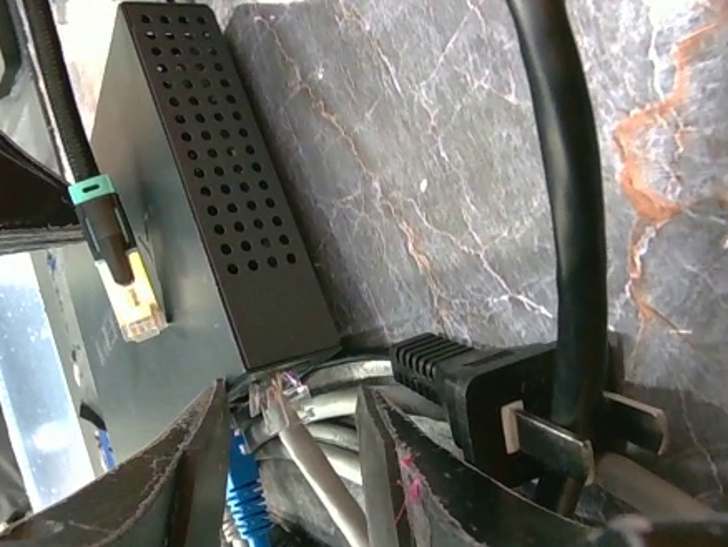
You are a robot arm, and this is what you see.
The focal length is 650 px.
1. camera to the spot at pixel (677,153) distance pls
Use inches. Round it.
Approximately 4in.
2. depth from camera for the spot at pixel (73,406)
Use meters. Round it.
Estimated at 0.41m.
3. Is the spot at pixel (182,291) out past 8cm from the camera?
Yes
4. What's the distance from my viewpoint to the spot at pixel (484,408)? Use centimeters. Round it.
Close to 10cm.
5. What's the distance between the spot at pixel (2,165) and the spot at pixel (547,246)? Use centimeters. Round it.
Just about 16cm.
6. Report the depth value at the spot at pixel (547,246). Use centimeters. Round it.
Depth: 12cm.
